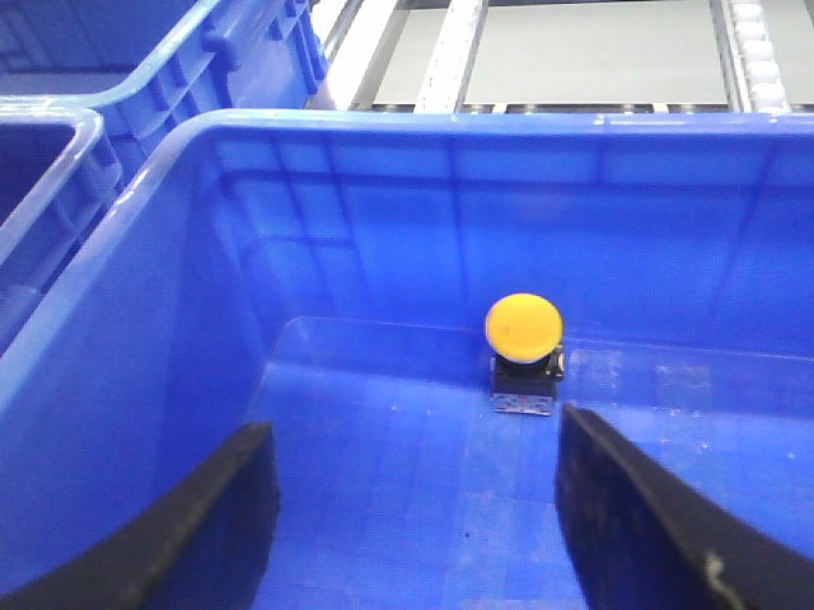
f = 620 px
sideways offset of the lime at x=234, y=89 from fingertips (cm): Not in the image
